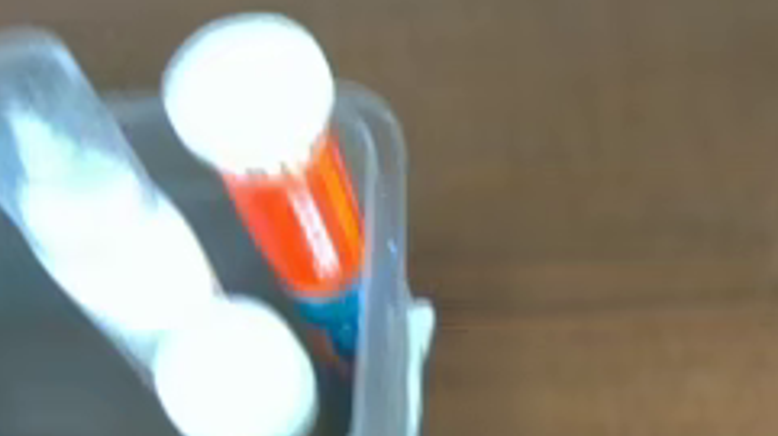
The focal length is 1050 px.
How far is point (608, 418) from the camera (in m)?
0.326
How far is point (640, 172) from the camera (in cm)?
37.0
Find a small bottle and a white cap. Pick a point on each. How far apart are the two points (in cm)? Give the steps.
Small bottle: at (256, 408), depth ~ 21.1 cm
White cap: at (246, 75), depth ~ 22.0 cm
Offset in the image plane ~ 6.9 cm
Depth offset = 22.0 - 21.1 = 0.9 cm
Distance = sqrt(offset in the image plane**2 + depth offset**2) = sqrt(6.9**2 + 0.9**2) = 7.0 cm
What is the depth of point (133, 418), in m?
0.337
